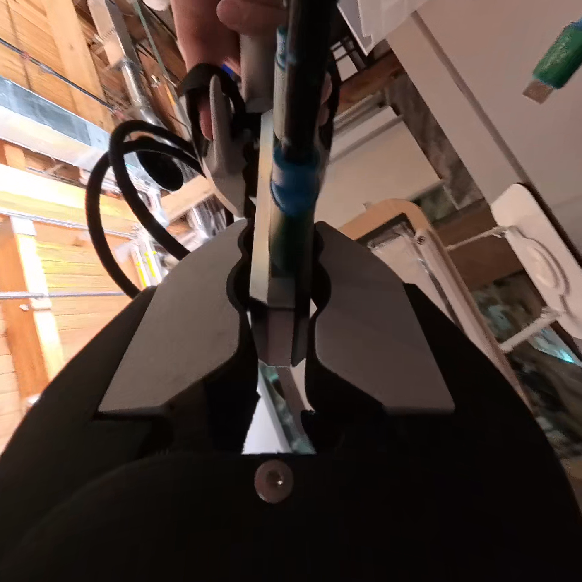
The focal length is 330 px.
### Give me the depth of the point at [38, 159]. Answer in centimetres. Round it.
308 centimetres

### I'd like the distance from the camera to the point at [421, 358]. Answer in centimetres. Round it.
8 centimetres

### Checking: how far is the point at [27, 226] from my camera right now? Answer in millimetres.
2434 millimetres

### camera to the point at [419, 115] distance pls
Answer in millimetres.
3212 millimetres

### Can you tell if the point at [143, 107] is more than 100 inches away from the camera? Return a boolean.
True

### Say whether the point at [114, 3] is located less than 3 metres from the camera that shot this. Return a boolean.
False

